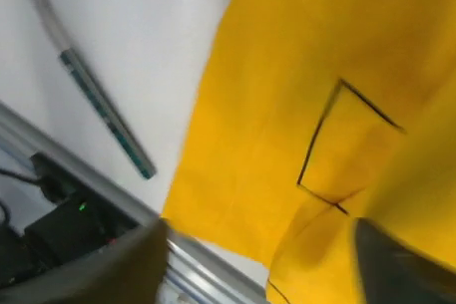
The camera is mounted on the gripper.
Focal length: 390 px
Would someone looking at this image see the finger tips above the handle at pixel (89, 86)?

No.

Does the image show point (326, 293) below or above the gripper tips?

Below.

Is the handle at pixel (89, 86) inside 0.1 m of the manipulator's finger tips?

No.

